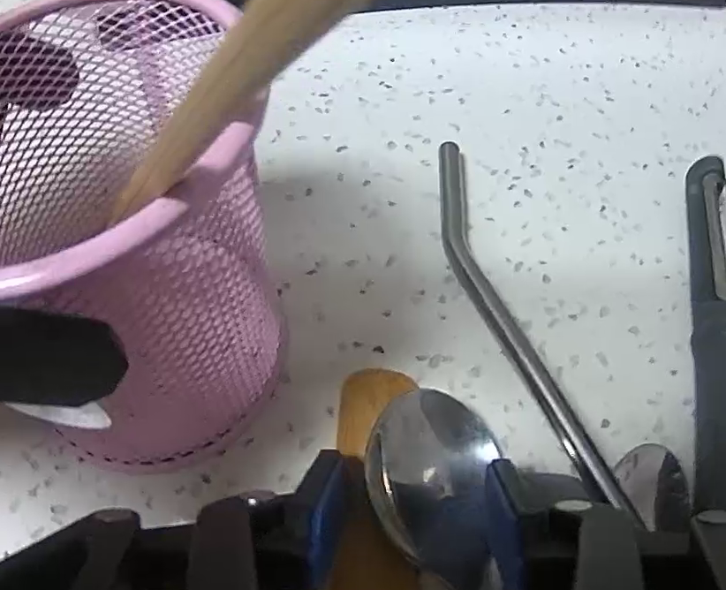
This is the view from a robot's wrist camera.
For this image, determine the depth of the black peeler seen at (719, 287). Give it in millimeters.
Approx. 194 millimetres.

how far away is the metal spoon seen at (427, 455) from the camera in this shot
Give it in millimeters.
Approx. 141 millimetres.

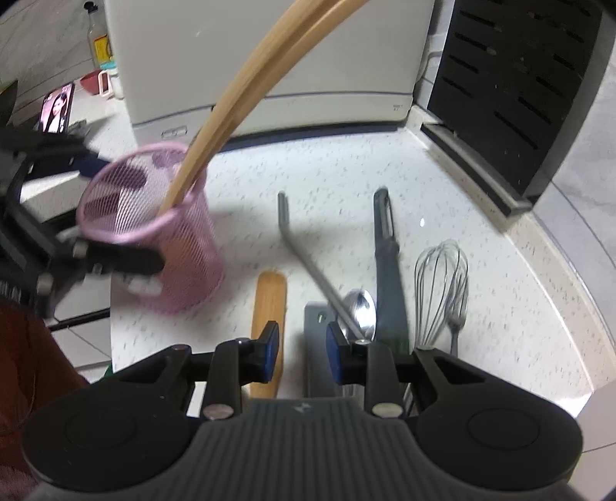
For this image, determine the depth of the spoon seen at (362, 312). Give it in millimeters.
Approx. 214 millimetres.

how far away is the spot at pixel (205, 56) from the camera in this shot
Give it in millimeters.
Approx. 224 millimetres.

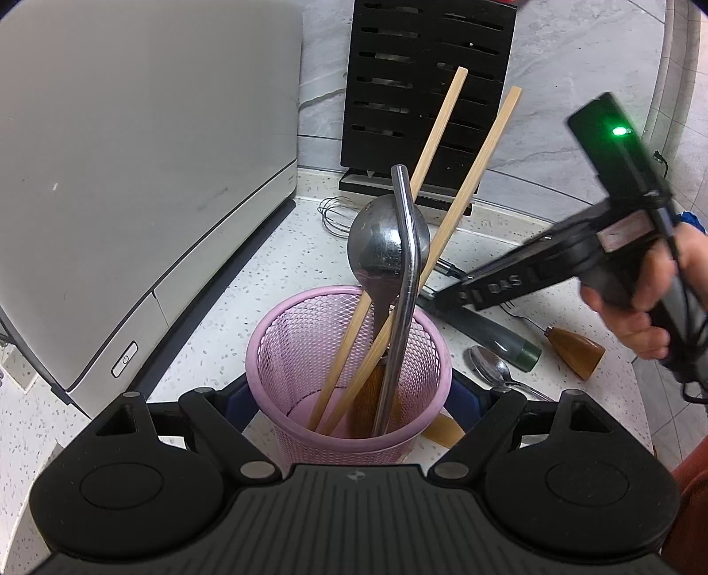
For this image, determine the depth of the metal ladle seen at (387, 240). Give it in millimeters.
Approx. 127 millimetres.

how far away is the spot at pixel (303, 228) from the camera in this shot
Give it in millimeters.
Approx. 382 millimetres.

